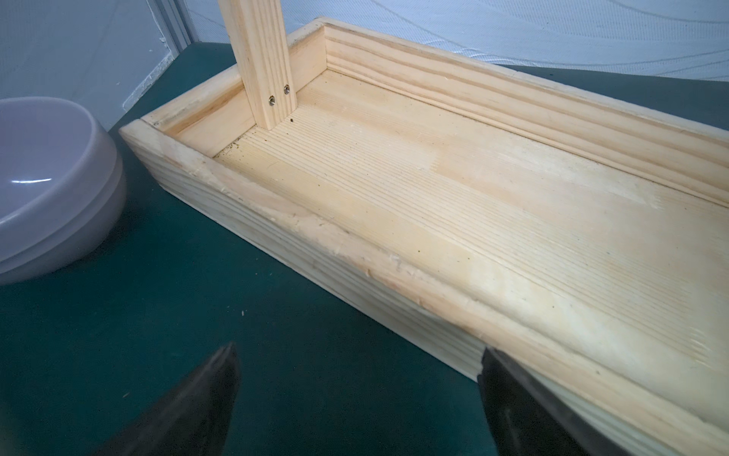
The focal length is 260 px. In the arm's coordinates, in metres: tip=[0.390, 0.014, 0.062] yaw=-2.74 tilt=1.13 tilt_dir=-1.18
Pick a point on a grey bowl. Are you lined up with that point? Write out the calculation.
Grey bowl: at (82, 197)
Going straight down, the gripper lands at: (357, 385)
Error right in the picture ≈ -0.152 m
Error up in the picture ≈ 0.075 m
Picture right, in the arm's axes = (cos(yaw), sin(yaw)) = (cos(-2.74), sin(-2.74)) = (-0.920, -0.391)
Picture up, in the arm's axes = (-sin(yaw), cos(yaw)) = (0.391, -0.920)
Move = error right × picture right + error up × picture up = -0.152 × (-0.920, -0.391) + 0.075 × (0.391, -0.920) = (0.169, -0.010) m
Goal = tip + move = (0.390, 0.014) + (0.169, -0.010) = (0.559, 0.004) m
Distance to move = √(0.169² + (-0.010)²) = 0.169 m
Lined up (within 0.02 m)? 0.169 ≥ 0.02, so no
